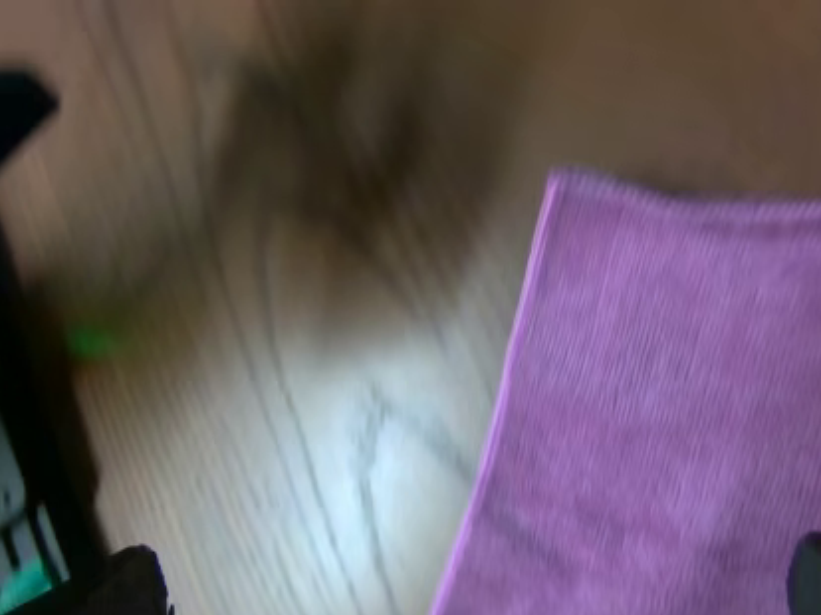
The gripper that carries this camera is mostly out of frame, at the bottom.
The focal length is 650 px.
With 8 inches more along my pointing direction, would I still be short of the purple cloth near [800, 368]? No
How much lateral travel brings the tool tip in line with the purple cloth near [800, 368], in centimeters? right 11
